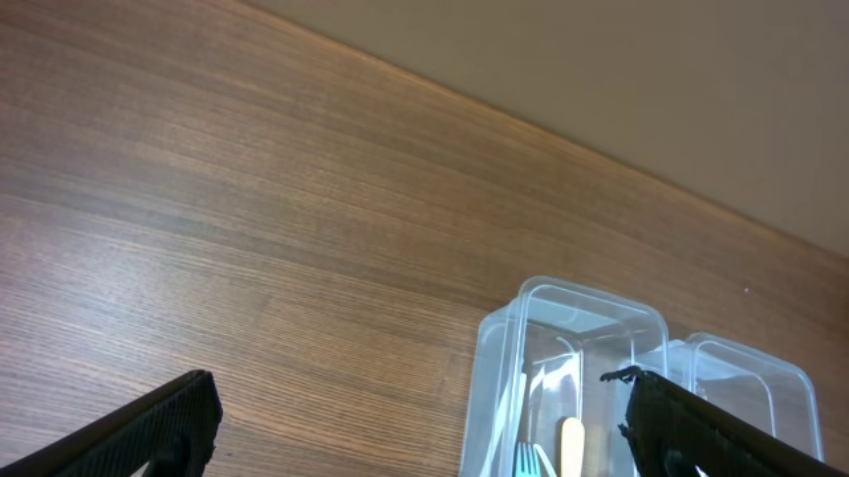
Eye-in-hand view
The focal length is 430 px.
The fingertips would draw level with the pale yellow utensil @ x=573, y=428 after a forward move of 20.2 cm.
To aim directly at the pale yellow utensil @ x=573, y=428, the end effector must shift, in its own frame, down.
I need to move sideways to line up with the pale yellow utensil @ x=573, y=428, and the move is 13.5 cm right.
